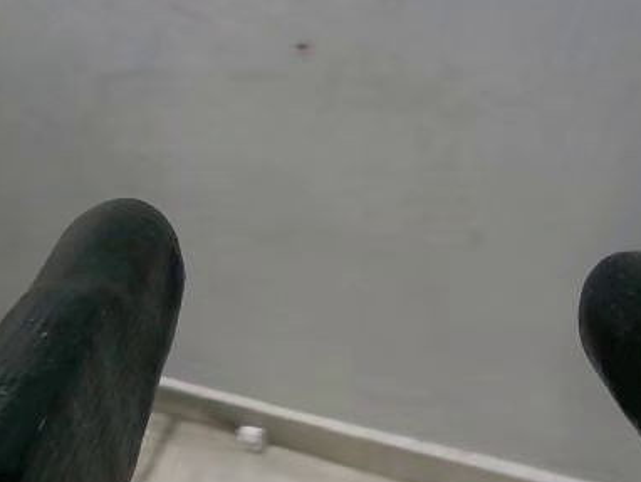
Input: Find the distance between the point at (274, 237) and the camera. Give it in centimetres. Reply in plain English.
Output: The camera is separated from the point at (274, 237) by 85.6 cm.
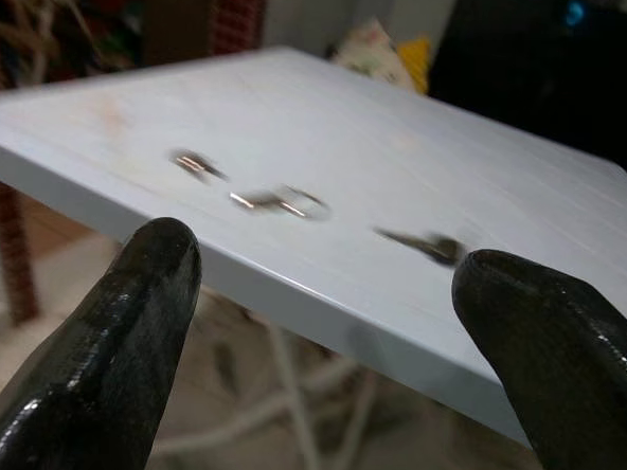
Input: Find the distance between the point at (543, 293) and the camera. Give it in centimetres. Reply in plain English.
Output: The camera is separated from the point at (543, 293) by 7.7 cm.
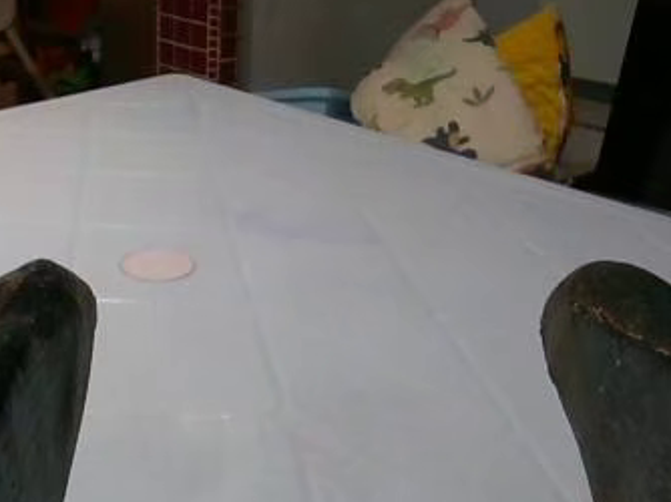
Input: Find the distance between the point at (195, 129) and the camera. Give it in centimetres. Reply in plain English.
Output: The camera is separated from the point at (195, 129) by 84.4 cm.
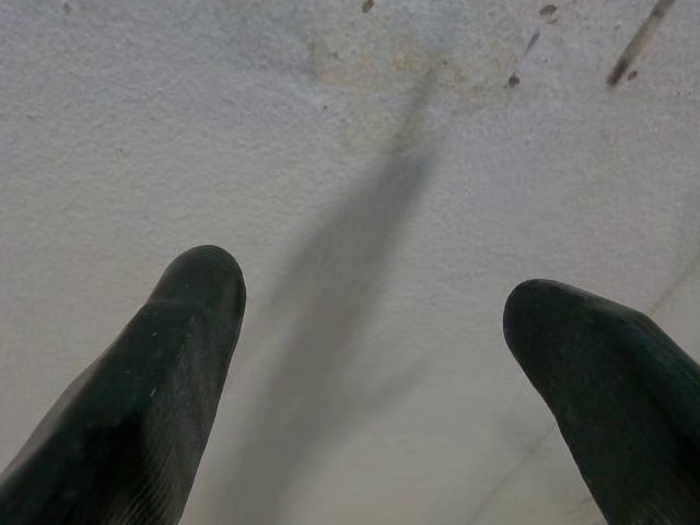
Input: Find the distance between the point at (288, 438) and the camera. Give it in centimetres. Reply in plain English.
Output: The camera is separated from the point at (288, 438) by 33.1 cm.
